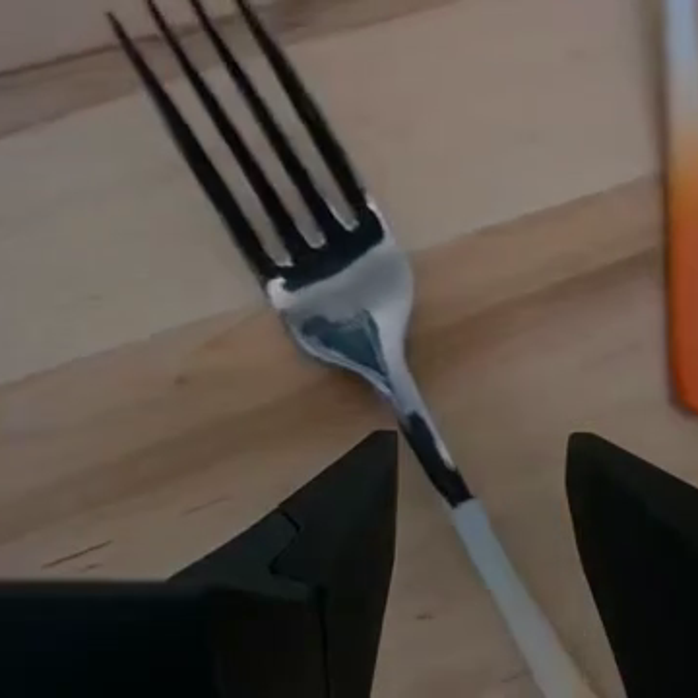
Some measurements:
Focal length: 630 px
Moving forward 1 in along where it's aimed, does the hand stay short of the orange-handled fork located at (371, 349)? Return a boolean. Answer: False
gripper to the orange-handled fork located at (371, 349): go left or go right? Answer: To reach the orange-handled fork located at (371, 349), the hand has to go left.
